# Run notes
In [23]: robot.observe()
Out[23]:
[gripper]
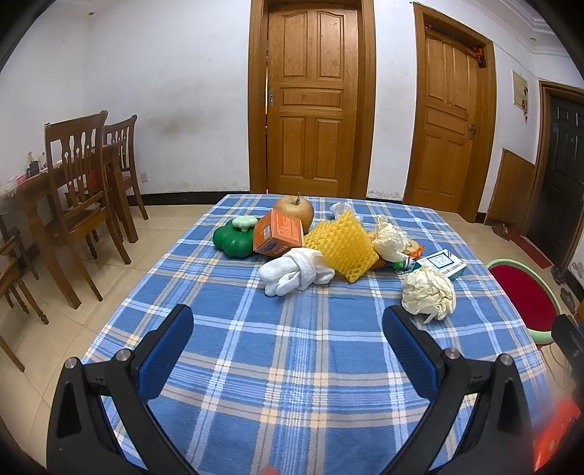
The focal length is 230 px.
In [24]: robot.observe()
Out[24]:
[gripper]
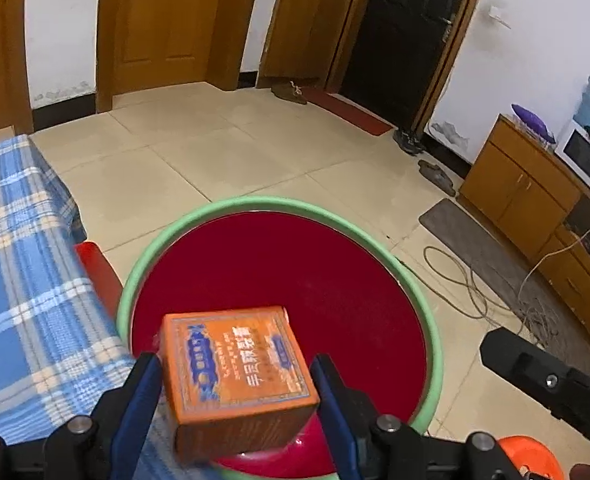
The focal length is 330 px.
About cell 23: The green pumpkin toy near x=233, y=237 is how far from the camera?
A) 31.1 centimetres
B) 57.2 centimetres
A

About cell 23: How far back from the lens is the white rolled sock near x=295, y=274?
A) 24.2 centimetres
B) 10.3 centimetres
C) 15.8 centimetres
A

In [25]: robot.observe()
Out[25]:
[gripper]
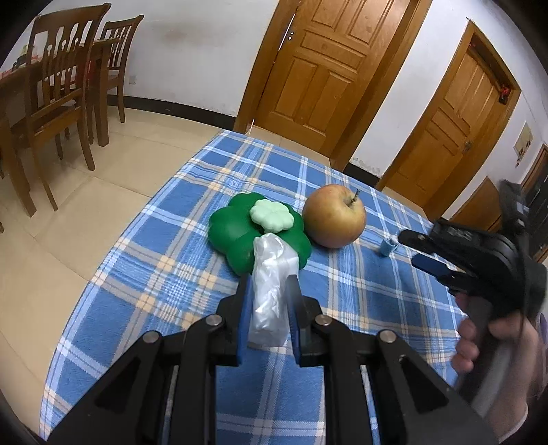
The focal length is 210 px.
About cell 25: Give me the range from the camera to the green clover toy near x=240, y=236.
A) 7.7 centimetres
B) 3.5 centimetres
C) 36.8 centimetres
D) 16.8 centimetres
D

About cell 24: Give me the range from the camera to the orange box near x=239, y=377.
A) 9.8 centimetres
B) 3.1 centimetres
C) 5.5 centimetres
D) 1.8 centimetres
A

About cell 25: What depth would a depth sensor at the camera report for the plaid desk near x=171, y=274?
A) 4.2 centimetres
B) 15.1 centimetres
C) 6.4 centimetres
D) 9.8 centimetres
B

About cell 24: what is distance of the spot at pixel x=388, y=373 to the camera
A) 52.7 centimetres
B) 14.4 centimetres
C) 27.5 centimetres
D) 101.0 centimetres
C

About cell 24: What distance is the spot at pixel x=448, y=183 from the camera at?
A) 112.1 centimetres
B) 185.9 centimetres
B

